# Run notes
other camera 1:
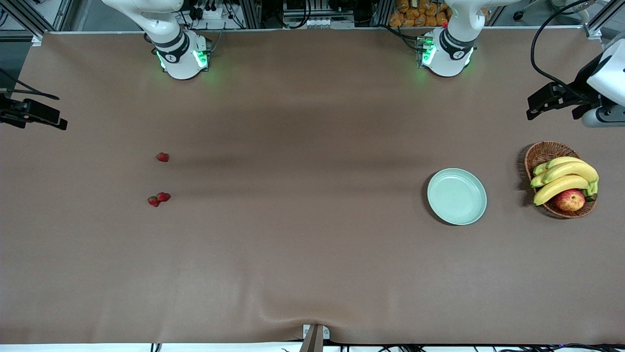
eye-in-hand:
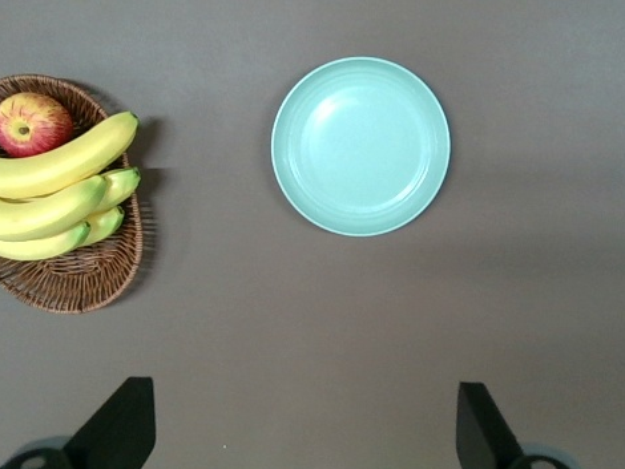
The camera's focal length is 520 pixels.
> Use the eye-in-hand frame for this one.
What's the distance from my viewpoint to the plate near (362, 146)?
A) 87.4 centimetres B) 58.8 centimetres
B
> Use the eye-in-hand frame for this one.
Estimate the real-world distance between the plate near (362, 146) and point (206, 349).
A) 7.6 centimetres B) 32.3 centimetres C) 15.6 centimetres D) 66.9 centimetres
B
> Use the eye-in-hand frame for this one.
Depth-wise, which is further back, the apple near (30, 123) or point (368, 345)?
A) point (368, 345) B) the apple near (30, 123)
A
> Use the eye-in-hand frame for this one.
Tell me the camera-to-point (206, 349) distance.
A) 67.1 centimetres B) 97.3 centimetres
A
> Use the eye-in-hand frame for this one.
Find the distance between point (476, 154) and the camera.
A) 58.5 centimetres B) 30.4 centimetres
A
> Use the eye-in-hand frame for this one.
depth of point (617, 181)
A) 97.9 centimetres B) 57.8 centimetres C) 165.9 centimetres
B
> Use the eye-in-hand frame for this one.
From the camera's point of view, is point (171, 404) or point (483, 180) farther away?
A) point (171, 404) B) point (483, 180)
A
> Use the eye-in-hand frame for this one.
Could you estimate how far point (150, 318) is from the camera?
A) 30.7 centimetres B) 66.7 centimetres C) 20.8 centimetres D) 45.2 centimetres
B
